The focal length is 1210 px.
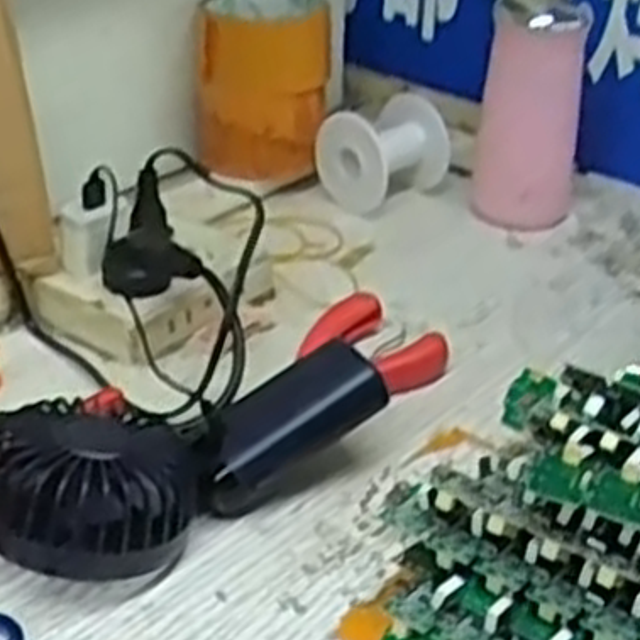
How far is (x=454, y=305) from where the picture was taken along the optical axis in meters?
0.677

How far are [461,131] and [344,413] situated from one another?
37.1 cm

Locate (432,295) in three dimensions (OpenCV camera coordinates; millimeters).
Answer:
(64, -14, 689)

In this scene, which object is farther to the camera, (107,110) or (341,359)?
(107,110)

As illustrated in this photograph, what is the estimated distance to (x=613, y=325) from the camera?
66.4 centimetres

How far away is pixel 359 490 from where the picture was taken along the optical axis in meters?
0.542

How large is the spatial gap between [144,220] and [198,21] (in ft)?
0.501

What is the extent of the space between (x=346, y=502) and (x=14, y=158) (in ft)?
0.789

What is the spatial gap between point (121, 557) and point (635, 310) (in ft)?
1.136

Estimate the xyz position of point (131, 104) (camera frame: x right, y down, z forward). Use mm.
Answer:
(-114, -131, 744)

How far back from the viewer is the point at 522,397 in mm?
570

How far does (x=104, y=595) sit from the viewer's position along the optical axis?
0.483m

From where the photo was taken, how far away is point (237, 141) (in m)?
0.773

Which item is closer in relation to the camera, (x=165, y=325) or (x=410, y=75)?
(x=165, y=325)

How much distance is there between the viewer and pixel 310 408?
1.722 feet

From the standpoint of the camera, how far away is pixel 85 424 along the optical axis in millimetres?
500

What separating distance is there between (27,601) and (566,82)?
0.435 meters

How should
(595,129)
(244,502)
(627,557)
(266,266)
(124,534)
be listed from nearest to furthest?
(627,557) → (124,534) → (244,502) → (266,266) → (595,129)

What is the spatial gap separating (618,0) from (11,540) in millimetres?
524

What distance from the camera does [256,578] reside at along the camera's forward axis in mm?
491

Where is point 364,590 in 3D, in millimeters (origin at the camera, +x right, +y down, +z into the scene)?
(18, 109, 486)

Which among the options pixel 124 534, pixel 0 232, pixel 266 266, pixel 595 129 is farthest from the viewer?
pixel 595 129

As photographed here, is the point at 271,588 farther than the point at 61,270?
No
